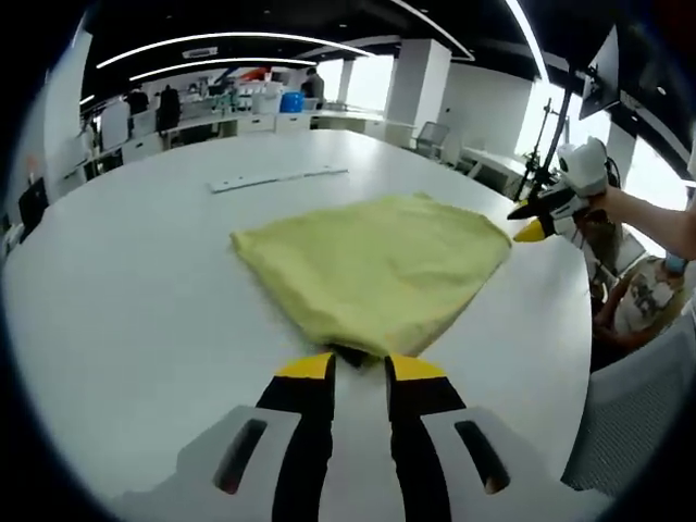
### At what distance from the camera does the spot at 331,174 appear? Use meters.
0.451

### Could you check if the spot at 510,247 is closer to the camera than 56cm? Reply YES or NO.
YES

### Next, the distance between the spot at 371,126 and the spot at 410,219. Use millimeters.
2895

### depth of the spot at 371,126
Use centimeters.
268.6

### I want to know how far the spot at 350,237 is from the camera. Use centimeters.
26.6

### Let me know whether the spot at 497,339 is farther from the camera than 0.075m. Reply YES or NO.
YES

